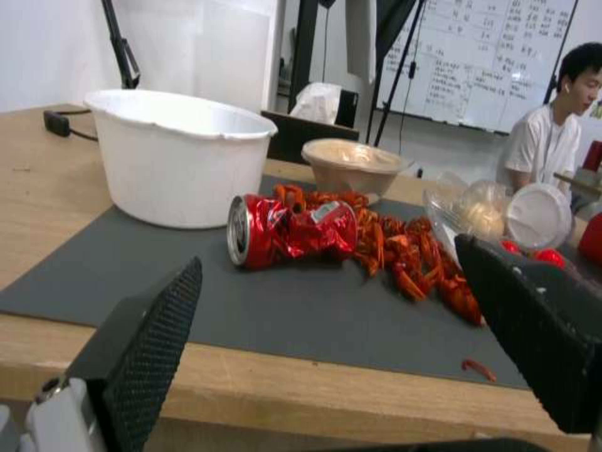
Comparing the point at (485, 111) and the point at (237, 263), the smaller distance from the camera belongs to the point at (237, 263).
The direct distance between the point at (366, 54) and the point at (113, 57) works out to 36.2 inches.
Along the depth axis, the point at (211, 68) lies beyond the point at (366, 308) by 16.2 inches.
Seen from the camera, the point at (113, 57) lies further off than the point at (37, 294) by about 19.4 inches.
